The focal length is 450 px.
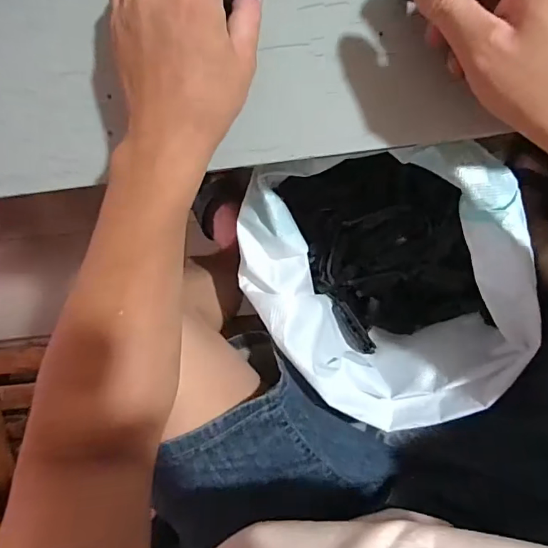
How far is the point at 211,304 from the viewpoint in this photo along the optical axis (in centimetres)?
54.3

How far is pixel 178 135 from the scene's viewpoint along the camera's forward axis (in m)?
0.27

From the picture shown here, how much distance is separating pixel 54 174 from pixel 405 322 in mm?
394

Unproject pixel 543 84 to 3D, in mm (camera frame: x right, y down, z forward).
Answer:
(138, -97, 215)

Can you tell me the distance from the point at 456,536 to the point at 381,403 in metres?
0.21

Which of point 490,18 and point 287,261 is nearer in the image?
point 490,18

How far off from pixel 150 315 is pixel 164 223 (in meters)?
0.07

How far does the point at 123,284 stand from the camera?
0.993 feet

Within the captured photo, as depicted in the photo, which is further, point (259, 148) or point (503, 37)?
point (259, 148)

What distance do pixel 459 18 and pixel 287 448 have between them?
1.279 feet

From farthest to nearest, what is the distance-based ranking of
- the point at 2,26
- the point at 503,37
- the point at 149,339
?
the point at 2,26
the point at 149,339
the point at 503,37

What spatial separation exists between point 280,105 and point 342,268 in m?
0.23

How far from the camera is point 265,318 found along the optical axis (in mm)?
456

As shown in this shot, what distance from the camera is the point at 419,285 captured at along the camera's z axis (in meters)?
0.51

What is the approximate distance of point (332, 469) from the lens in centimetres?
47.2

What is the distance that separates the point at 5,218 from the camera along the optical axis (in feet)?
3.46

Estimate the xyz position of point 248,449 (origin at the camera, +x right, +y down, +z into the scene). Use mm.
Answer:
(-22, 160, 435)

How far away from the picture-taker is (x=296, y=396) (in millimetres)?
472

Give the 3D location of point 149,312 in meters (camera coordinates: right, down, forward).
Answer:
(-0.082, 0.025, 0.317)

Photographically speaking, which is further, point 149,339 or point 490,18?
point 149,339

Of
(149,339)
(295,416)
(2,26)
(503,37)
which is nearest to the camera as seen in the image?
(503,37)

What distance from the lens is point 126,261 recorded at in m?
0.30

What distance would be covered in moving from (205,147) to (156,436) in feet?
0.72
